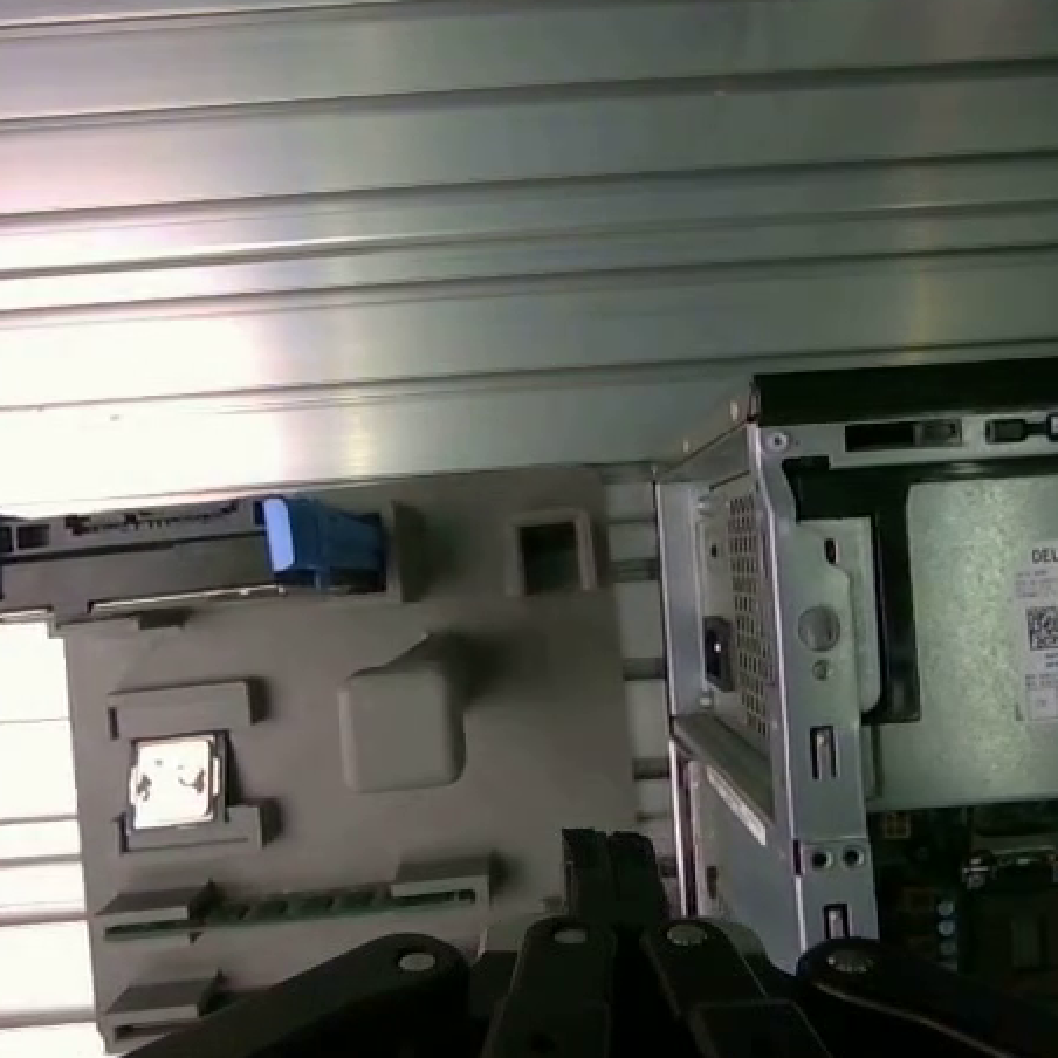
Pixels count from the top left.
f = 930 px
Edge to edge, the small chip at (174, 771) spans 3.4 cm.
